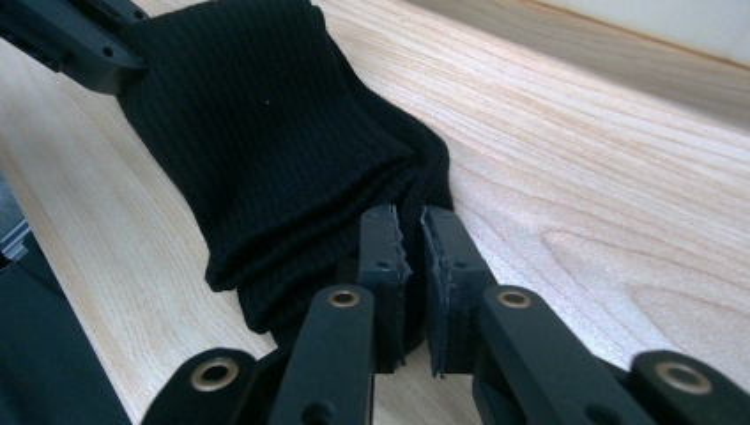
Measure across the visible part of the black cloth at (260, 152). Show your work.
Physical span ≈ 7.4 cm
Edge pixels: (181, 192), (377, 96)
Apparent span = sqrt((377 - 181)^2 + (192 - 96)^2) = 218 px
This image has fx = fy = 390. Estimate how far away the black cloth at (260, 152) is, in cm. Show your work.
Depth = focal length * physical span / apparent span = 390 * 7.4 / 218 = 13.2 cm
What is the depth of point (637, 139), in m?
0.13
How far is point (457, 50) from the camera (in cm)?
16.5
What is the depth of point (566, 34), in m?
0.15
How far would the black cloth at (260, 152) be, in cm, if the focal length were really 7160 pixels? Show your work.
Depth = focal length * physical span / apparent span = 7160 * 7.4 / 218 = 243.0 cm
